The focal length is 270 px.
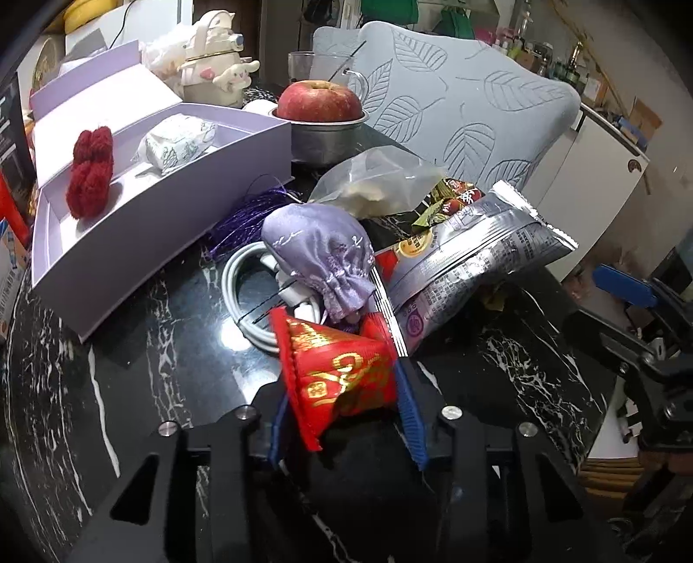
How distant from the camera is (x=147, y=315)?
131 mm

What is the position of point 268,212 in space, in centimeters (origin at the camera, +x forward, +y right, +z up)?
(18.2, -5.6, 5.9)

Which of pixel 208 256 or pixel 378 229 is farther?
pixel 378 229

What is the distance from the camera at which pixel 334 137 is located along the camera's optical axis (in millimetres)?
202

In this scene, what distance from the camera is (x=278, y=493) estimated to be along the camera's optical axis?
9.1 cm

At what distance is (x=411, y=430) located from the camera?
80 millimetres

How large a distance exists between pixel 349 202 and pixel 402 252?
46 millimetres

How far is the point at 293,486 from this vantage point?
9.5cm

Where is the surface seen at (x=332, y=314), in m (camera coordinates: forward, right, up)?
(0.127, -0.006, -0.010)

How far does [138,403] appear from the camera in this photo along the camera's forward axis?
0.10m

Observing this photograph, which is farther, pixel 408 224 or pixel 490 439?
pixel 408 224

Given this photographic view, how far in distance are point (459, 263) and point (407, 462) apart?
0.10 meters

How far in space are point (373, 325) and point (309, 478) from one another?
7.9 centimetres

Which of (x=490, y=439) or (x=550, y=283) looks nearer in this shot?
(x=490, y=439)

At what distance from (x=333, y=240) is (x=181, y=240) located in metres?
0.11

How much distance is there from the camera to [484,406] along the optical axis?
12.5 cm

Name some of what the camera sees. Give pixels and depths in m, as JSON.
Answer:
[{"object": "red brocade pouch", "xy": [342, 373], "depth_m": 0.090}]

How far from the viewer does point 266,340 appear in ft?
0.41
